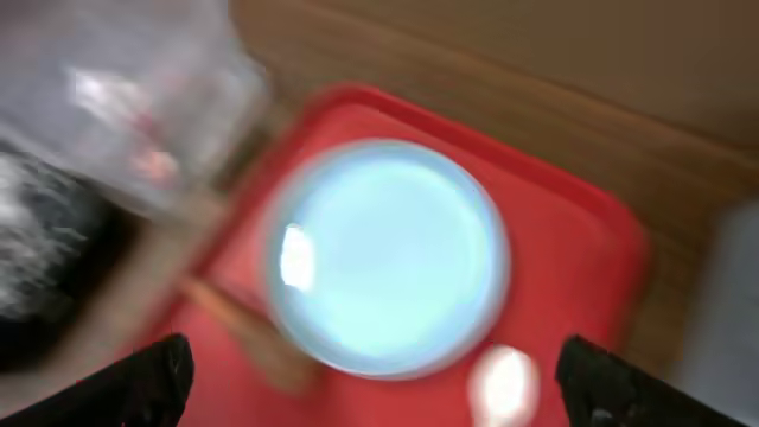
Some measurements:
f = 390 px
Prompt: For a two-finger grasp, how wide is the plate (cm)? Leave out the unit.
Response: 19.1

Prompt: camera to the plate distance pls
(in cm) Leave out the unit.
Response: 30.8

